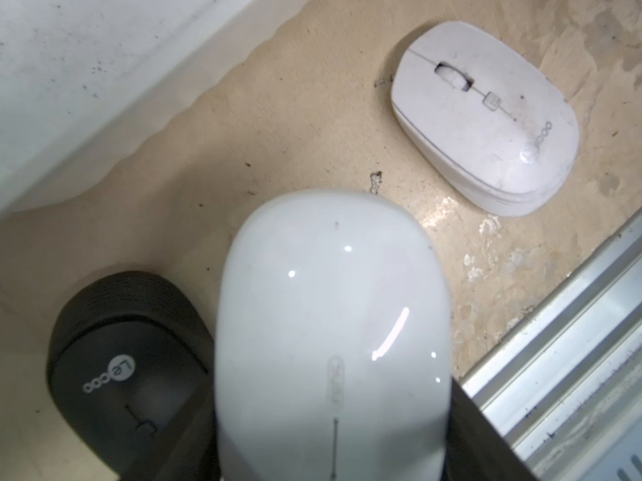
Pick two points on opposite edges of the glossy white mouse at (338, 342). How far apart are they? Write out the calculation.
True span ≈ 5.9 cm
Edges: (215, 342), (451, 342)
Apparent span = 451 - 215 = 236 px
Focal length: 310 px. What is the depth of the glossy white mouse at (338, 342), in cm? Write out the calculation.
Depth = focal length × true span / apparent span = 310 × 5.9 / 236 = 7.8 cm
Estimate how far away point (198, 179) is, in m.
0.15
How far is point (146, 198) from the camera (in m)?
0.14
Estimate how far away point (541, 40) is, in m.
0.16
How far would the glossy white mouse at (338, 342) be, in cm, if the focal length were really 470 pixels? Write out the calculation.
Depth = focal length × true span / apparent span = 470 × 5.9 / 236 = 11.8 cm
